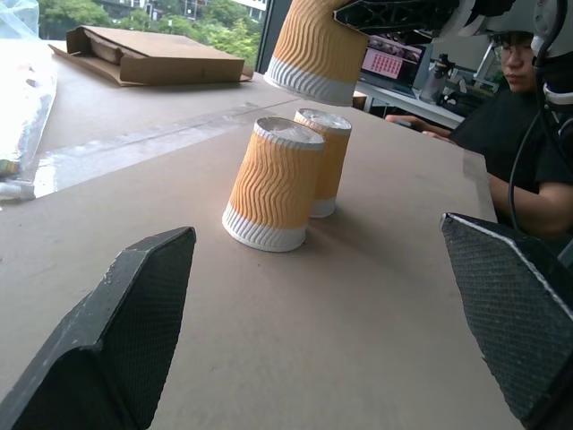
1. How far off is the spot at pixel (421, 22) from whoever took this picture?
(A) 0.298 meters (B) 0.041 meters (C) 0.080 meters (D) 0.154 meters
(A)
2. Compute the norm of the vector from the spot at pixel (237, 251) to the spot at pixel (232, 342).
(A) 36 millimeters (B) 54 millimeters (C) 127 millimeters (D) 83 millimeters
(D)
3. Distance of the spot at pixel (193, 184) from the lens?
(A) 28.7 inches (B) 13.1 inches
(B)
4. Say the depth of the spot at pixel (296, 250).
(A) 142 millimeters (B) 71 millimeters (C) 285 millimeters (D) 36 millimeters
(C)
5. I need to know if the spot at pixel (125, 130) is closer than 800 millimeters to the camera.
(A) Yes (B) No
(A)
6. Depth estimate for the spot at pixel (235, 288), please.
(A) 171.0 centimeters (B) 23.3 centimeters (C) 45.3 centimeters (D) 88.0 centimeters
(B)
